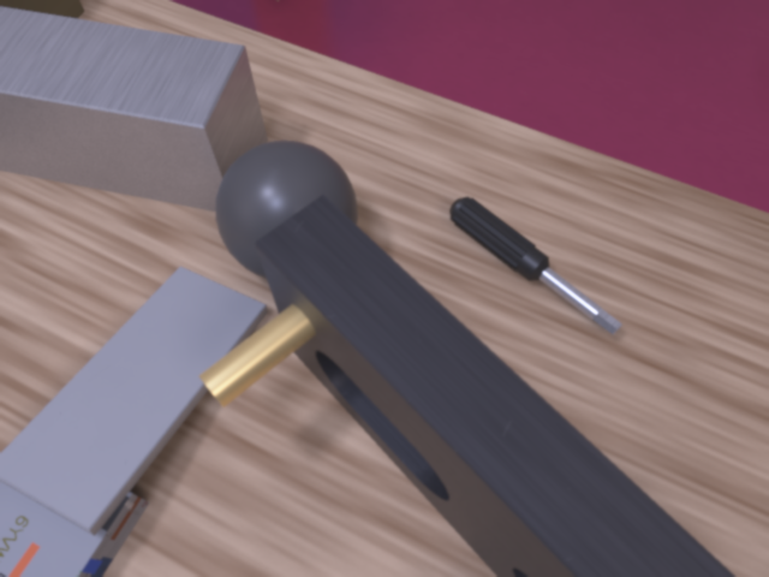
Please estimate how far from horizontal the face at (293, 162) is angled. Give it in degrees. 12 deg
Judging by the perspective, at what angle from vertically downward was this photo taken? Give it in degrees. 29 deg
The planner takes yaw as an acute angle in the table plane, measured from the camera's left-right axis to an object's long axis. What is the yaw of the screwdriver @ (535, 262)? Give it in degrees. 45 deg
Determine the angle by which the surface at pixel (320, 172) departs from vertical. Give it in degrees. 55 deg
